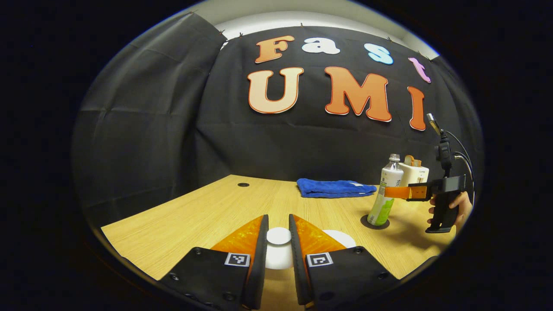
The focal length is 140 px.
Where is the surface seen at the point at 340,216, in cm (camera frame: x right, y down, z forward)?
(20.6, 21.5, 37.7)

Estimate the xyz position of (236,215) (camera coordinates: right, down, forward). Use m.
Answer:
(-0.117, 0.193, 0.360)

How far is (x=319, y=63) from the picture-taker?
605 mm

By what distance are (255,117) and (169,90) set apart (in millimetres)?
536

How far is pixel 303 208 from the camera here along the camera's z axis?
1.466ft

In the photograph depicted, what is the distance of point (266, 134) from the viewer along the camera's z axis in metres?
0.738

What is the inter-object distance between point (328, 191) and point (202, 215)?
18.90 inches

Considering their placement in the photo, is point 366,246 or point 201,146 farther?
point 201,146

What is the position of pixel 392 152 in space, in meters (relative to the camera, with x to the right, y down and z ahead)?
(0.594, -0.030, 0.530)

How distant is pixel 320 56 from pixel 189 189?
1.231m

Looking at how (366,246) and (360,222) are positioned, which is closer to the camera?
(366,246)

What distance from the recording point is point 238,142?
785mm

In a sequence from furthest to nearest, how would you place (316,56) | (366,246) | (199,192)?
(316,56)
(199,192)
(366,246)

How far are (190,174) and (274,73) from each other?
86.2cm

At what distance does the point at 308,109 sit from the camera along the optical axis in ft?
2.168

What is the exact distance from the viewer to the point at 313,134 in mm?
673

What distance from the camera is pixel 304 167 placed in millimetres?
711

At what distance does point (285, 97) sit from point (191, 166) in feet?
2.386

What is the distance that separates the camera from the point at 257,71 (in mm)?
711

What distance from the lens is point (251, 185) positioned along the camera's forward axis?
66.3 cm

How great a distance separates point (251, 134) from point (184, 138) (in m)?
0.396

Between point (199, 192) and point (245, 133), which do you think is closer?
point (199, 192)

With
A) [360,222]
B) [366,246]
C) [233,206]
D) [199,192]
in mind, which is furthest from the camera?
[199,192]
